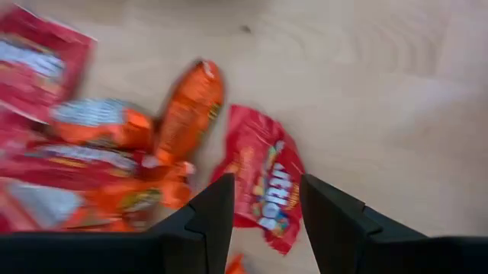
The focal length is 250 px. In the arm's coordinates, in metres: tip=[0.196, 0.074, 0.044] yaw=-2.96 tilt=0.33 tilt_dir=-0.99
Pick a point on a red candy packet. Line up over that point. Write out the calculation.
Red candy packet: at (261, 159)
Where the gripper would land: (271, 164)
Gap right in the image: about -0.006 m
Gap up in the image: about 0.003 m
Image right, in the arm's axes = (cos(yaw), sin(yaw)) = (cos(-2.96), sin(-2.96)) = (-0.984, -0.181)
Image up, in the arm's axes = (-sin(yaw), cos(yaw)) = (0.181, -0.984)
Move = gap right * image right + gap up * image up = -0.006 * (-0.984, -0.181) + 0.003 * (0.181, -0.984) = (0.006, -0.002) m
Target = tip + move = (0.196, 0.074) + (0.006, -0.002) = (0.202, 0.072) m
Length of the move = sqrt(0.006^2 + (-0.002)^2) = 0.006 m
Lined up before moving (within 0.02 m)? 0.006 < 0.02, so yes
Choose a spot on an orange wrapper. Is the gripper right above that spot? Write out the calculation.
Orange wrapper: at (197, 98)
Where the gripper would land: (271, 164)
Gap right in the image: about -0.047 m
Gap up in the image: about 0.042 m
Image right, in the arm's axes = (cos(yaw), sin(yaw)) = (cos(-2.96), sin(-2.96)) = (-0.984, -0.181)
Image up, in the arm's axes = (-sin(yaw), cos(yaw)) = (0.181, -0.984)
Move = gap right * image right + gap up * image up = -0.047 * (-0.984, -0.181) + 0.042 * (0.181, -0.984) = (0.054, -0.033) m
Target = tip + move = (0.196, 0.074) + (0.054, -0.033) = (0.250, 0.041) m
Length of the move = sqrt(0.054^2 + (-0.033)^2) = 0.063 m
Lined up (within 0.02 m)? 0.063 >= 0.02, so no
